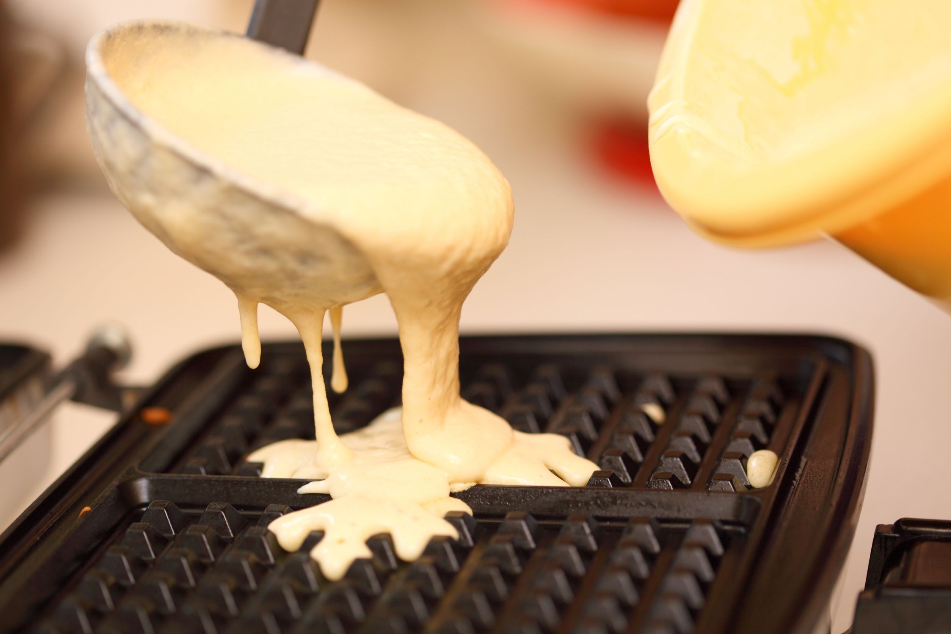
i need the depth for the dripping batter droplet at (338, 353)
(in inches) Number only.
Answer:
15.6
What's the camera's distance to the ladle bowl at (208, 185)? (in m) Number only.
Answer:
0.326
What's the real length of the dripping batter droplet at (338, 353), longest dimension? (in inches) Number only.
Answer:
0.8
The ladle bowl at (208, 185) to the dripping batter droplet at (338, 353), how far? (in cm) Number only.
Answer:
8.1
